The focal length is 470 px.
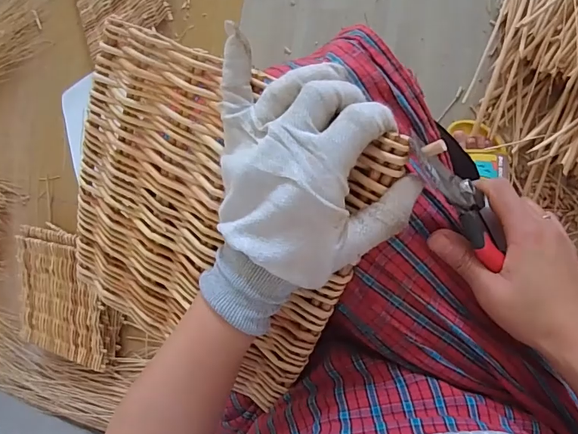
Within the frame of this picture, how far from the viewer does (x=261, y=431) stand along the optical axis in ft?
1.29

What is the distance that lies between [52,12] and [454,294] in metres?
1.17

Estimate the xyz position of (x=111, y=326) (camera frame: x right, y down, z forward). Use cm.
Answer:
(-41.3, 23.9, 99.5)

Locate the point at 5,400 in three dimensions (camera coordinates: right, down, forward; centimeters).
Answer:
(-87.0, 50.9, 112.6)

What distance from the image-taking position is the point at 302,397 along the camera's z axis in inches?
15.18

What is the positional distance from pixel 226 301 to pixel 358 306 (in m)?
0.10

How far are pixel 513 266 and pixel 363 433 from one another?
0.545 feet

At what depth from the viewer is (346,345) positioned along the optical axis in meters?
0.39

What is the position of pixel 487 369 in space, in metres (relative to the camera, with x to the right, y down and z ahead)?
(0.151, 0.116, 0.321)

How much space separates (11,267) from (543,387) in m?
1.30

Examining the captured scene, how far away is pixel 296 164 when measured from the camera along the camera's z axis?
10.35 inches

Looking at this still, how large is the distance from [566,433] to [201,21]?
89.9cm

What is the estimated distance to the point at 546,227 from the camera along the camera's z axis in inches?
11.77

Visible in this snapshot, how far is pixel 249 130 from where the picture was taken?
284mm

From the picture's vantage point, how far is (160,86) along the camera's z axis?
34.2 centimetres

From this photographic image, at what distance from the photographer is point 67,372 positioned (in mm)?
1096

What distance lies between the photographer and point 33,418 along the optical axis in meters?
1.08
